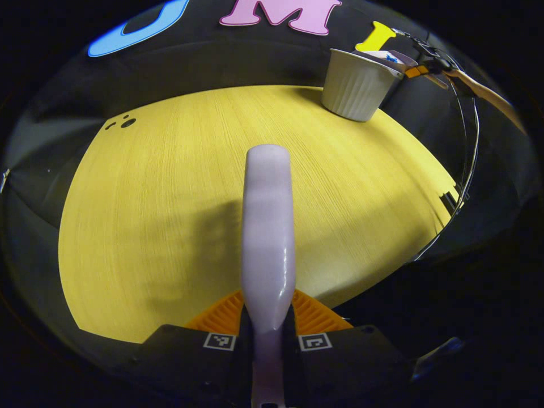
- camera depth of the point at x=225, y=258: 21.5 centimeters
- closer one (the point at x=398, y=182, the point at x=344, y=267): the point at x=344, y=267
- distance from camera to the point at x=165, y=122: 35.7 centimeters
